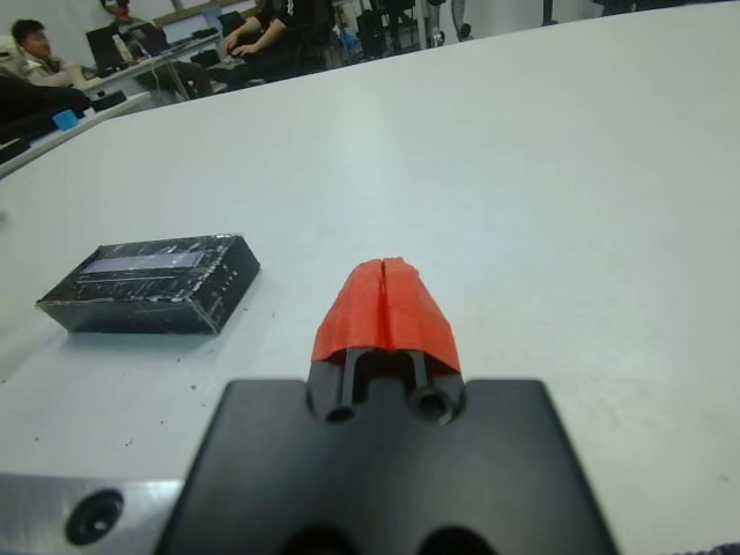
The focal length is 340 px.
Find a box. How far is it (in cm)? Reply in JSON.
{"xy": [174, 286], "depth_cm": 17.2}
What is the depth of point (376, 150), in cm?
31.0
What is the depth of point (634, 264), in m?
0.148
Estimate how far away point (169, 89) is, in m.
2.770
